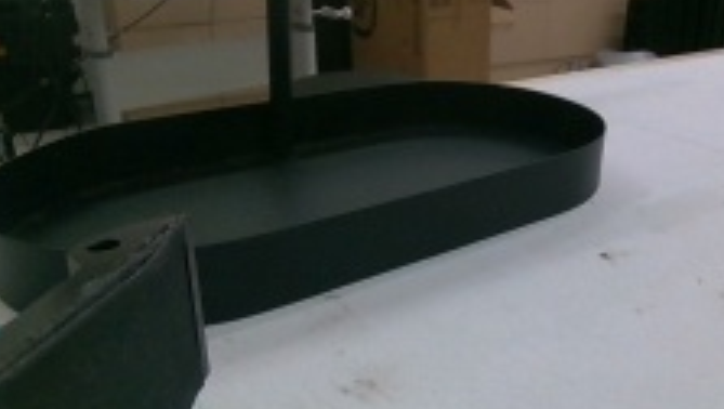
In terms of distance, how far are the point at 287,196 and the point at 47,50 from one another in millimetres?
2696

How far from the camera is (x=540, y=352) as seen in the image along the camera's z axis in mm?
228

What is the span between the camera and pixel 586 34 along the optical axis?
11.440 feet

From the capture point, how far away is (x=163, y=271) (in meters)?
0.086

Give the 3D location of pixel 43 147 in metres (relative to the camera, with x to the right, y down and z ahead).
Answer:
(-0.140, -0.025, 0.340)

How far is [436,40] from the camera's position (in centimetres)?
249.2

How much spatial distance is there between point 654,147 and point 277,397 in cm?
30.6

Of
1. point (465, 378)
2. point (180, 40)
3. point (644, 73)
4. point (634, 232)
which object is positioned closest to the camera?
point (465, 378)

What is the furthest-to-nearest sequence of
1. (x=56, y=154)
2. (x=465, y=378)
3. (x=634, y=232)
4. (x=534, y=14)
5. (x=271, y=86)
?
(x=534, y=14), (x=271, y=86), (x=56, y=154), (x=634, y=232), (x=465, y=378)

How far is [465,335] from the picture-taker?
9.43 inches

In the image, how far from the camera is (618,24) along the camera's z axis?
357.4 centimetres

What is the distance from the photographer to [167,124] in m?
0.375

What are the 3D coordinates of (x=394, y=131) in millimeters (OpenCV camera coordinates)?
(22, -45, 441)

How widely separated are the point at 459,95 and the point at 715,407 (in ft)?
0.934

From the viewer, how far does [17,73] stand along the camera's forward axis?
276.2 cm

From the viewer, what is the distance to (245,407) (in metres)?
0.212

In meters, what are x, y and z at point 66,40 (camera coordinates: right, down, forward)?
(-1.062, -0.600, 2.761)

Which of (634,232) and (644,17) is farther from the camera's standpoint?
(644,17)

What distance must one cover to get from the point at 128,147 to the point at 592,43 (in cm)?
352.4

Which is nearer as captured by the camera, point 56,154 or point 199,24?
point 56,154

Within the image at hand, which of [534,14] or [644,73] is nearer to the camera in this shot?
[644,73]

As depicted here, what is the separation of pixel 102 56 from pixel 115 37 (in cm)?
16.0

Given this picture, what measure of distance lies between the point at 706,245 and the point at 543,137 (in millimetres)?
150
